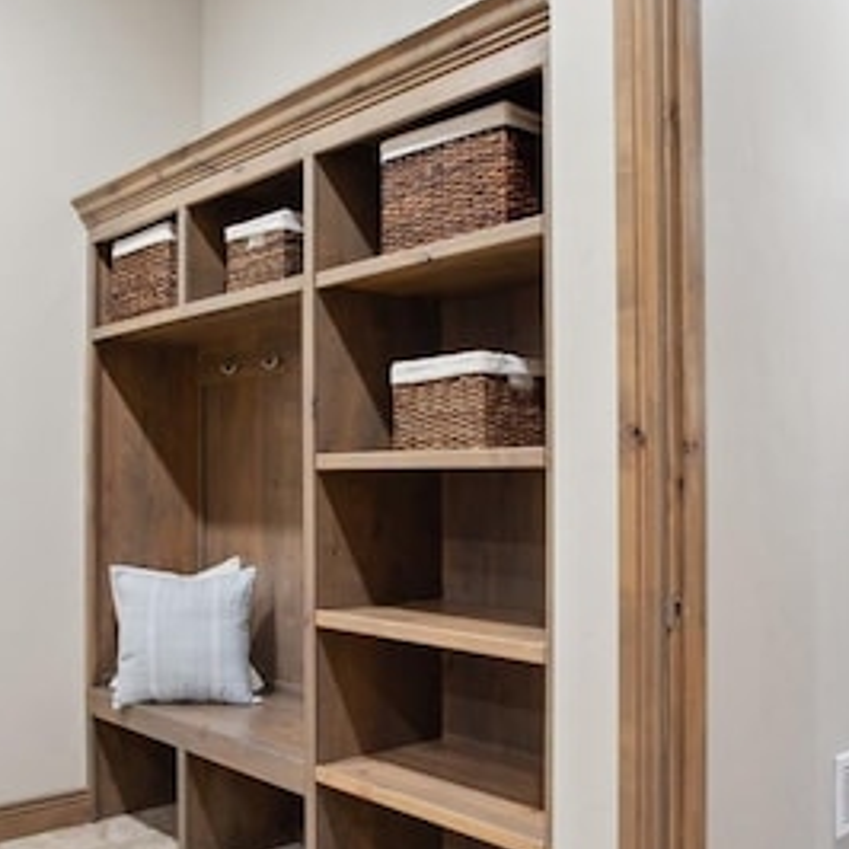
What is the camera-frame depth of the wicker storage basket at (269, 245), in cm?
269.7
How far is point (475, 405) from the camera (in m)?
2.197
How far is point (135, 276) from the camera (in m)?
3.152
